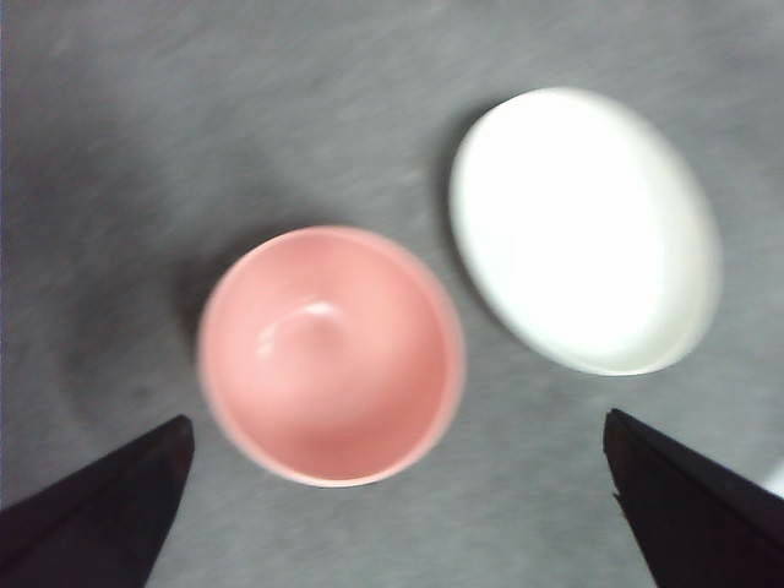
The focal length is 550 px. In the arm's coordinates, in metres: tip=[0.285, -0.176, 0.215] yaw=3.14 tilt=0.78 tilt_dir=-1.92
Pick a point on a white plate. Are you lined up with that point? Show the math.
White plate: at (586, 235)
Spot straight below the gripper: (304, 468)
Gap right in the picture ≈ 0.195 m
Gap up in the picture ≈ 0.162 m
Picture right, in the arm's axes = (cos(yaw), sin(yaw)) = (cos(3.14), sin(3.14)) = (-1.000, 0.002)
Picture up, in the arm's axes = (-sin(yaw), cos(yaw)) = (-0.002, -1.000)
Move = gap right × picture right + gap up × picture up = 0.195 × (-1.000, 0.002) + 0.162 × (-0.002, -1.000) = (-0.195, -0.162) m
New position = tip + move = (0.285, -0.176) + (-0.195, -0.162) = (0.090, -0.338) m
Distance to move = √((-0.195)² + (-0.162)²) = 0.254 m
Lined up (within 0.02 m)? 0.254 ≥ 0.02, so no
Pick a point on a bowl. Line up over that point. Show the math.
Bowl: at (333, 358)
Spot straight below the gripper: (304, 468)
Gap right in the picture ≈ 0.019 m
Gap up in the picture ≈ 0.060 m
Picture right, in the arm's axes = (cos(yaw), sin(yaw)) = (cos(3.14), sin(3.14)) = (-1.000, 0.002)
Picture up, in the arm's axes = (-sin(yaw), cos(yaw)) = (-0.002, -1.000)
Move = gap right × picture right + gap up × picture up = 0.019 × (-1.000, 0.002) + 0.060 × (-0.002, -1.000) = (-0.019, -0.060) m
New position = tip + move = (0.285, -0.176) + (-0.019, -0.060) = (0.266, -0.236) m
Distance to move = √((-0.019)² + (-0.060)²) = 0.063 m
Lined up already (within 0.02 m)? 0.063 ≥ 0.02, so no
